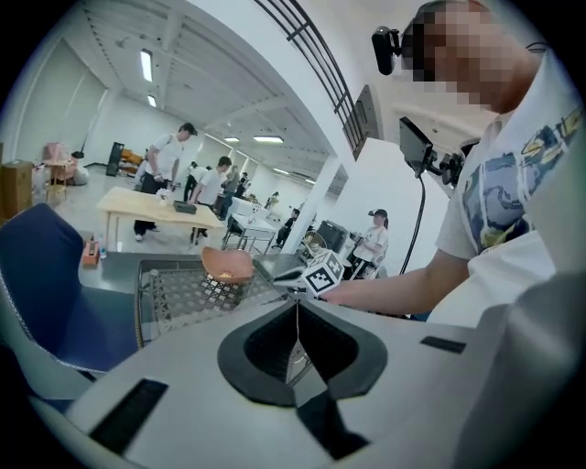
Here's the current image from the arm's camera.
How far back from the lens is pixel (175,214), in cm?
approx. 122 cm
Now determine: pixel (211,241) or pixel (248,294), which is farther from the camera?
pixel (211,241)
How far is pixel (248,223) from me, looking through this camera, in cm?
approx. 200 cm
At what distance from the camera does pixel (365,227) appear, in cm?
approx. 282 cm
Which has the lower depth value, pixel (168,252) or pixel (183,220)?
pixel (183,220)
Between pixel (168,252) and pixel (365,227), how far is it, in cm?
approx. 363 cm
